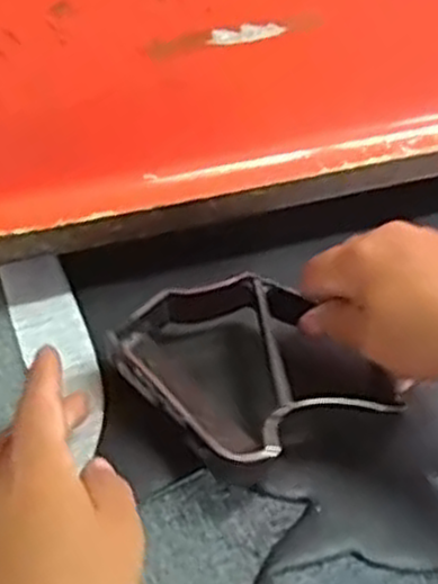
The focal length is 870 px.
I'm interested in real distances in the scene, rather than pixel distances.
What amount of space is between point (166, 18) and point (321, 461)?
242 mm

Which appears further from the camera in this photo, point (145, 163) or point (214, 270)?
point (214, 270)

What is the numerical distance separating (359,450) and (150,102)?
8.49 inches

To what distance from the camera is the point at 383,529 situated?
446mm

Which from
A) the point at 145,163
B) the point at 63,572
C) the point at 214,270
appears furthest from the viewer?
the point at 214,270

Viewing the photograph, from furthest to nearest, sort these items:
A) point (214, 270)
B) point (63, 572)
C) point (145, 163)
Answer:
1. point (214, 270)
2. point (145, 163)
3. point (63, 572)

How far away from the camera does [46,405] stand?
15.28 inches

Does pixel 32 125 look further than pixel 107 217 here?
No

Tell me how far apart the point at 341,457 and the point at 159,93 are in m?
0.21

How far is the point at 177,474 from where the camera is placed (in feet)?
1.49

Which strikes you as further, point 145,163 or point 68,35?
point 145,163

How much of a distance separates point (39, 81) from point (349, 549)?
0.908 feet

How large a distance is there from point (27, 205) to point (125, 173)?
0.184 ft

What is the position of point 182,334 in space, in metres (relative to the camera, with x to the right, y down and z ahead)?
(-0.021, 0.025, 0.511)

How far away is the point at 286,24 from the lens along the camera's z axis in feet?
1.47

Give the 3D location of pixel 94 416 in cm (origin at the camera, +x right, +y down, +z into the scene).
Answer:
(-6.7, 6.6, 46.6)

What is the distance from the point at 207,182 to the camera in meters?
0.49

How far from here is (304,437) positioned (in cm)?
47.3

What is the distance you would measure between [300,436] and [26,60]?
0.789 ft

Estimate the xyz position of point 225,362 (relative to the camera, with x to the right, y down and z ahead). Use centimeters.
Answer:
(0.4, 4.1, 50.9)

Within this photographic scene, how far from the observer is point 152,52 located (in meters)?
0.44

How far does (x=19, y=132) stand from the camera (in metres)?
0.44

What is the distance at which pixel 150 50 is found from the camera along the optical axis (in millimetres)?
434
